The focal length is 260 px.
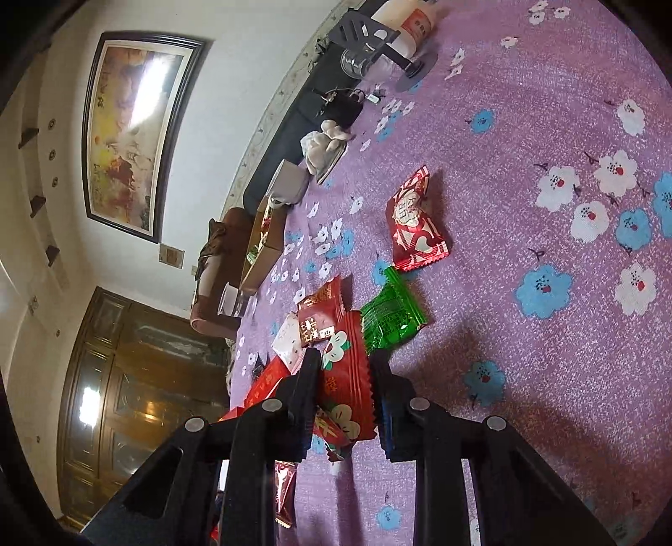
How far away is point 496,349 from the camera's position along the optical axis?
0.317ft

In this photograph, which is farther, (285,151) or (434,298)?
(285,151)

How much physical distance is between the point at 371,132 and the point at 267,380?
33.1 cm

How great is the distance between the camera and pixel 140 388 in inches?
87.51

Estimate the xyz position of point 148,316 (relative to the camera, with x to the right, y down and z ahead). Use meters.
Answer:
(-2.581, 0.364, 2.701)

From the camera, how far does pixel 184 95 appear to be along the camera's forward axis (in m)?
1.06

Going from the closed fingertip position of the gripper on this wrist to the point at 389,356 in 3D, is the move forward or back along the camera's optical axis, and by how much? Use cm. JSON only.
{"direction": "forward", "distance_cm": 2.4}

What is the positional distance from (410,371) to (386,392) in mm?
55

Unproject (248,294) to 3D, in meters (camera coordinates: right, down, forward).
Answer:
(-0.209, 0.011, 0.546)

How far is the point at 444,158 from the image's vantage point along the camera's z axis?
0.16 metres

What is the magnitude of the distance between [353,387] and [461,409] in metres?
0.05

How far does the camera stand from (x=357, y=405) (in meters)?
0.09

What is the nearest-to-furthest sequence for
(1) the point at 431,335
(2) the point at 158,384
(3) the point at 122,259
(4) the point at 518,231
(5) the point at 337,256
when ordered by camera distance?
(4) the point at 518,231, (1) the point at 431,335, (5) the point at 337,256, (3) the point at 122,259, (2) the point at 158,384

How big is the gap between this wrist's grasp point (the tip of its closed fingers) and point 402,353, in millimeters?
37

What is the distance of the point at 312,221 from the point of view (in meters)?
0.34

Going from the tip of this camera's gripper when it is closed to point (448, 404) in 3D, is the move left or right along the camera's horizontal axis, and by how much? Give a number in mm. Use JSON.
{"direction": "right", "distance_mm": 49}

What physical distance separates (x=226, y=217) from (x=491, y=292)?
1947 millimetres

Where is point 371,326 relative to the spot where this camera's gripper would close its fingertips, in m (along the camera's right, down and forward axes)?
(0.016, -0.014, 0.025)

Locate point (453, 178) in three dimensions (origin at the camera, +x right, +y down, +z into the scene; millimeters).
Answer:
(71, -72, 146)

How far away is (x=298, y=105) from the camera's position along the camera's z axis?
1136 millimetres

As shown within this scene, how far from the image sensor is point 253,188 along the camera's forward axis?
1.56 metres

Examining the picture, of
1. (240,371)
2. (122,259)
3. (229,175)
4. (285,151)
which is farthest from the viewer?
(122,259)

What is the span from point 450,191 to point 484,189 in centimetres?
2.7

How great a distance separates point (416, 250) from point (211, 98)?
5.799ft

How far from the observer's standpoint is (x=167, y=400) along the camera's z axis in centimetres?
237.4

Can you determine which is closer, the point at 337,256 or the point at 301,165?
the point at 337,256

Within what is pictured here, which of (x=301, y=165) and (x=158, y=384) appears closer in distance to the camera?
(x=301, y=165)
